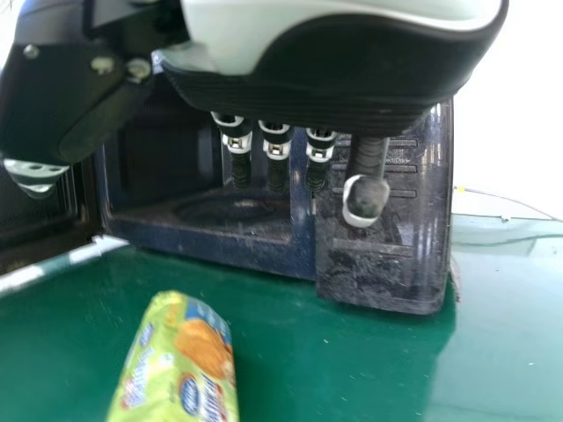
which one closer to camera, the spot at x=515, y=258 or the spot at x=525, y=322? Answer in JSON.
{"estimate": "spot at x=525, y=322"}

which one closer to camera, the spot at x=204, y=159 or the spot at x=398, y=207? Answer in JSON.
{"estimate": "spot at x=398, y=207"}

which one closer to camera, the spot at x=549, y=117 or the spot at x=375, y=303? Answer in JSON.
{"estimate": "spot at x=375, y=303"}

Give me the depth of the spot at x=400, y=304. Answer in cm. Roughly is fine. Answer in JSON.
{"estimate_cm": 23}

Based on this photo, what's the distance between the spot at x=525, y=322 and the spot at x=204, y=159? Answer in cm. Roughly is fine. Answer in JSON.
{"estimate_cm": 50}

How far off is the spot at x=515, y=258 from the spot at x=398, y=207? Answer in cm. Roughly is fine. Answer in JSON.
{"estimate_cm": 24}

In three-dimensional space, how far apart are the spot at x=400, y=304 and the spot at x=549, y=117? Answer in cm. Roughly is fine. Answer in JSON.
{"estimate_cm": 51}

